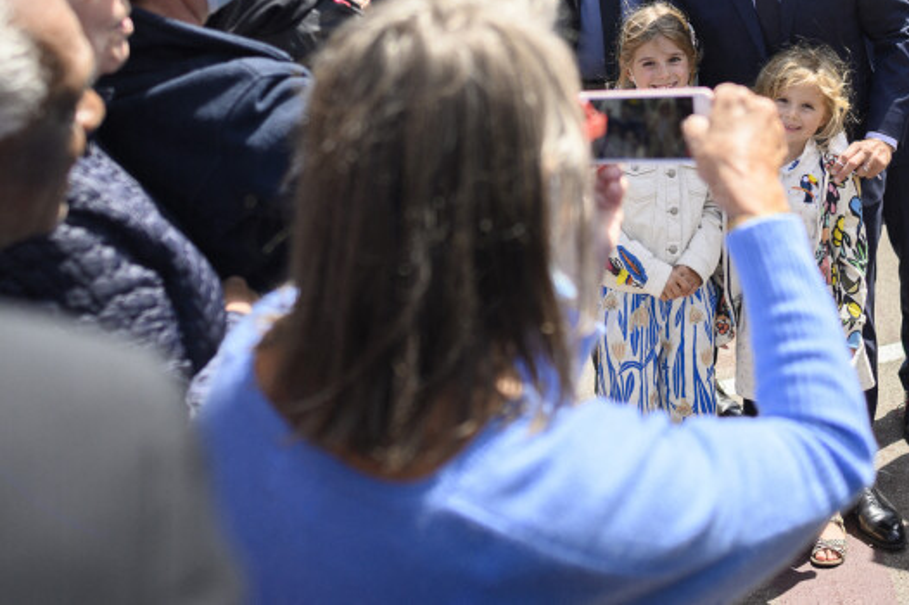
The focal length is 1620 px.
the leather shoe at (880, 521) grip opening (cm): 9
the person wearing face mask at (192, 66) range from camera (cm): 225
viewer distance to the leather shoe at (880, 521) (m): 3.41
